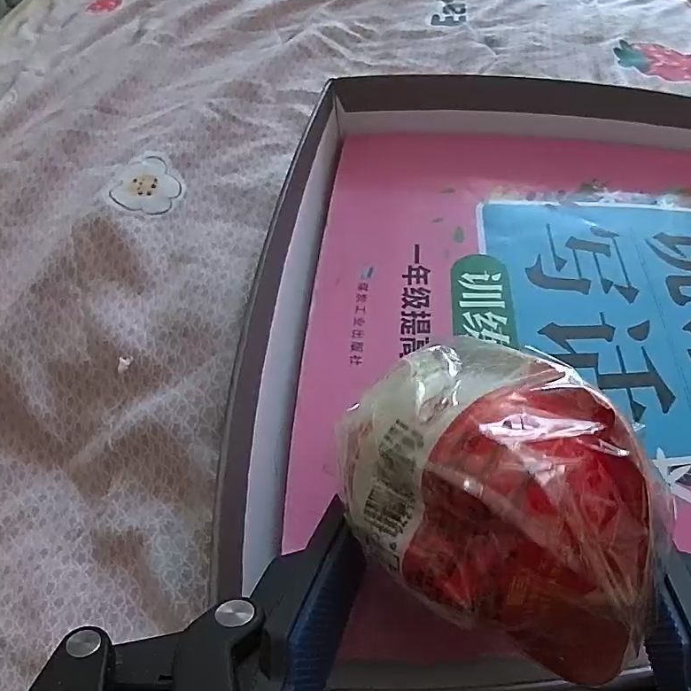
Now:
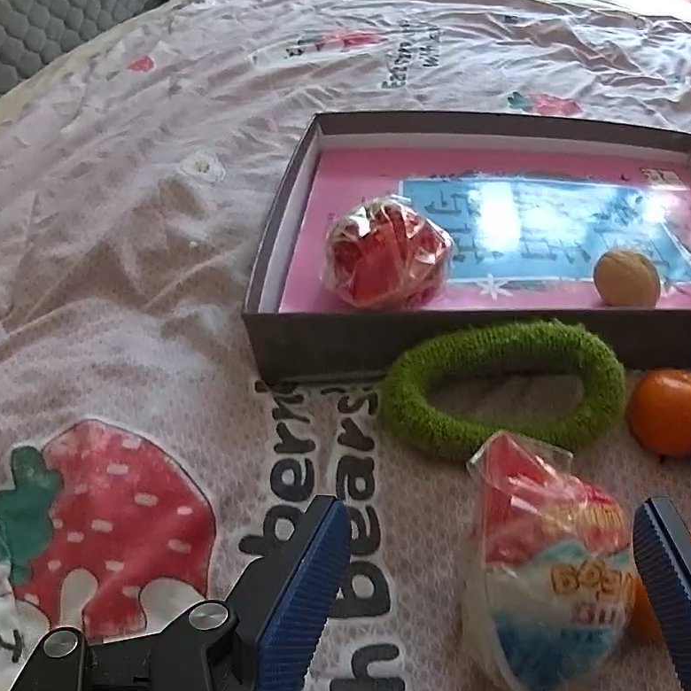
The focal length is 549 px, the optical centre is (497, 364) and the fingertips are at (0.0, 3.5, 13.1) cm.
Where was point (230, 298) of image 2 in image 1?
[193, 496]
